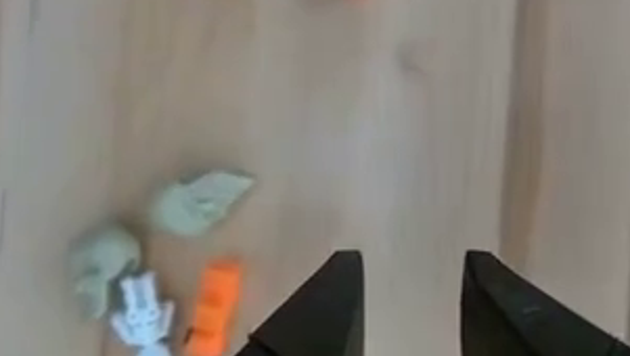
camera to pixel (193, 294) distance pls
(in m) 0.236m.
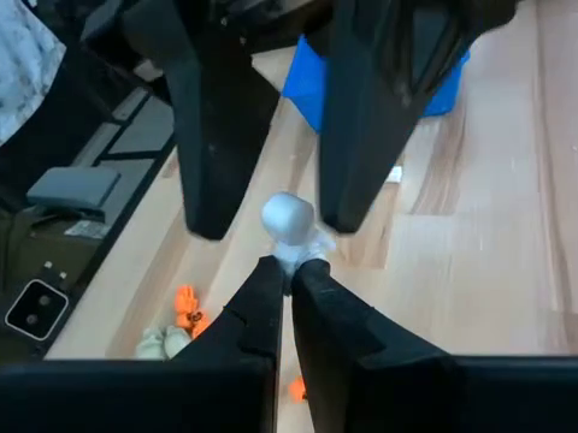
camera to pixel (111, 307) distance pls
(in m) 0.341m.
